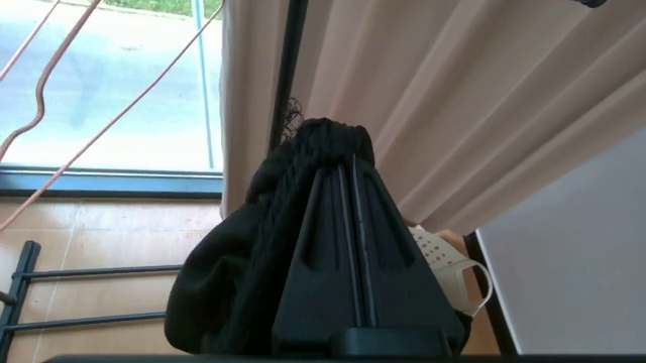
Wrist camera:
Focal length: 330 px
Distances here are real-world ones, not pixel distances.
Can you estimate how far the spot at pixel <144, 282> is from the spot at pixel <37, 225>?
41.2 centimeters

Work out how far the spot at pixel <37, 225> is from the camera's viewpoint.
108.5 centimeters

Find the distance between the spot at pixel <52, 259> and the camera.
104.9 centimeters

